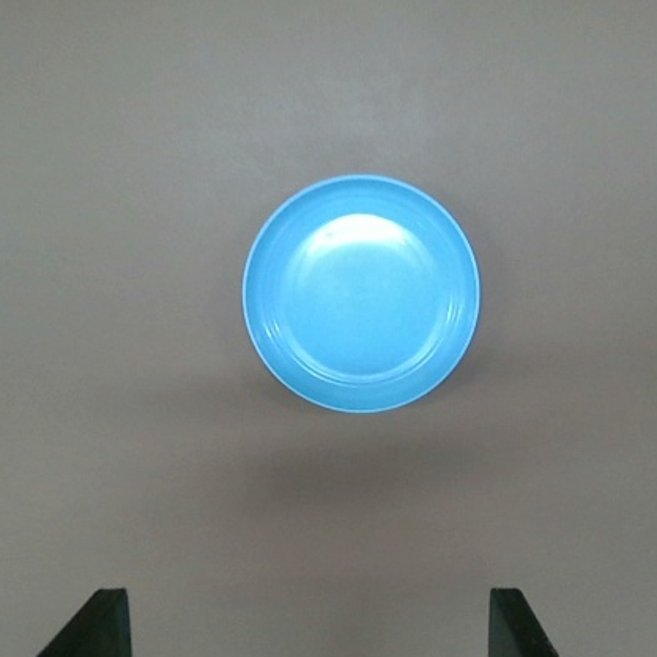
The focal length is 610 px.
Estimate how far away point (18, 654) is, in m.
0.60
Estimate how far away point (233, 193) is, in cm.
51.2
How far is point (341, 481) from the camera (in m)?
0.56
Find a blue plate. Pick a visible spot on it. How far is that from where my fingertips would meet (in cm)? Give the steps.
Where the fingertips would meet: at (311, 601), depth ≈ 16.4 cm
Blue plate: at (361, 276), depth ≈ 52.2 cm
Ahead = object depth - fingertip depth = 52.2 - 16.4 = 35.8 cm
Right of the fingertips ≈ 2.0 cm
Down from the fingertips ≈ -14.3 cm
Straight-line distance = √(ahead² + right² + down²) = √(35.8² + 2.0² + (-14.3)²) = 38.6 cm
